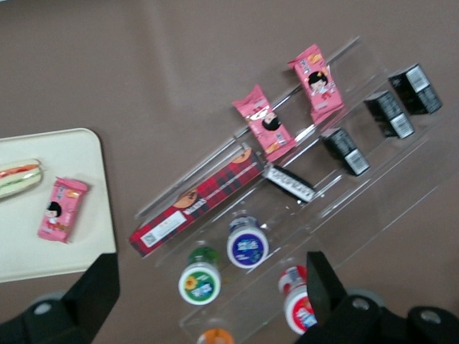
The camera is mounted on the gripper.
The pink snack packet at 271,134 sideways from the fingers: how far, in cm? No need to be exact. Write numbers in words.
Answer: right: seven centimetres
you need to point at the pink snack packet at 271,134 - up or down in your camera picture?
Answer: up
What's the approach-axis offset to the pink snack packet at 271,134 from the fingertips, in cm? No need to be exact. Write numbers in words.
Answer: thirty-nine centimetres
